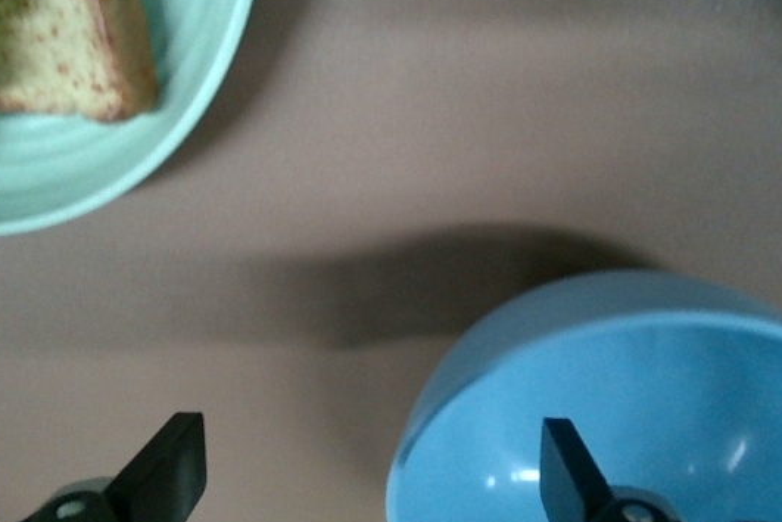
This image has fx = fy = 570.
Q: How far forward must the end effector still travel before its fingertips draw even with the blue bowl located at column 698, row 388 in centimeters? No need to be exact. Say it as you would aloud.
A: Three centimetres
Q: To point the jaws dead-on at the plate located at column 96, row 154, how much should they move horizontally and vertically in the gripper's frame in centimeters? No need to be exact. Say it as you would aloud.
A: Left: eight centimetres / up: eight centimetres
Q: Which side of the fingers is the blue bowl located at column 698, row 388 on, and how far over in centimeters? No need to be exact. Say it as you would aloud.
A: Right: eleven centimetres
